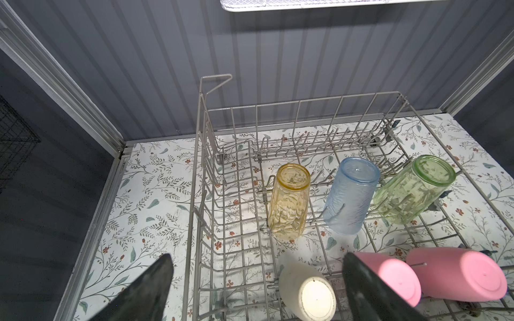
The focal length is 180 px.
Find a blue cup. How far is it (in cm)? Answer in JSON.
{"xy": [354, 186], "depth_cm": 31.2}
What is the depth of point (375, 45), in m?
0.472
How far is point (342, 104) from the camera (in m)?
0.614
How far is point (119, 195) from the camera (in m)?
0.496
